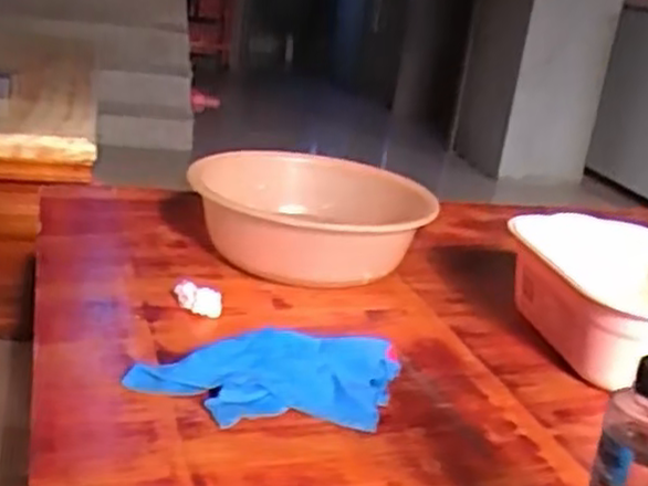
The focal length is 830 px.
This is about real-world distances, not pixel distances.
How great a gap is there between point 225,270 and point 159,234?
0.141 metres

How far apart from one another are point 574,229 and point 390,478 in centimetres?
49.3

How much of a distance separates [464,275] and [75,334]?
555mm

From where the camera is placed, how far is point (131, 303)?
36.32 inches

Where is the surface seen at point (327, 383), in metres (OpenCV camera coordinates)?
(0.004, 0.136, 0.801)

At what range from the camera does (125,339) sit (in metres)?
0.863

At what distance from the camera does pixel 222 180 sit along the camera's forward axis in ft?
4.012

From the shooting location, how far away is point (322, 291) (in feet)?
3.401

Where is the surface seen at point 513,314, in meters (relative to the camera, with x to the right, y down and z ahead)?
(0.237, 0.089, 1.043)

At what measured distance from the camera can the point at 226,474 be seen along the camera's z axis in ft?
2.175

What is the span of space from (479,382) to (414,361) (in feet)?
0.233

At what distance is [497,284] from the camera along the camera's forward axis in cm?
113.5

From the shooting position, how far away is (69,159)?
173.9cm

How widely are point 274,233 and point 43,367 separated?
325mm

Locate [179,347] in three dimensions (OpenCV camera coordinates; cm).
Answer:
(-15.3, 11.1, 87.7)

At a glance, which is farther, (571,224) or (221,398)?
(571,224)

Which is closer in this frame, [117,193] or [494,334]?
[494,334]

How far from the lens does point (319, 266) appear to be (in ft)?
3.369

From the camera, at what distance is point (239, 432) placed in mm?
727

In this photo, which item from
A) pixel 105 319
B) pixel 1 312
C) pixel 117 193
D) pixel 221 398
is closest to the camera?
pixel 221 398

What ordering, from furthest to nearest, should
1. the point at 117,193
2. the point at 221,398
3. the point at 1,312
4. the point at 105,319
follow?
the point at 1,312 > the point at 117,193 > the point at 105,319 > the point at 221,398

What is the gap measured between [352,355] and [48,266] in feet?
1.342
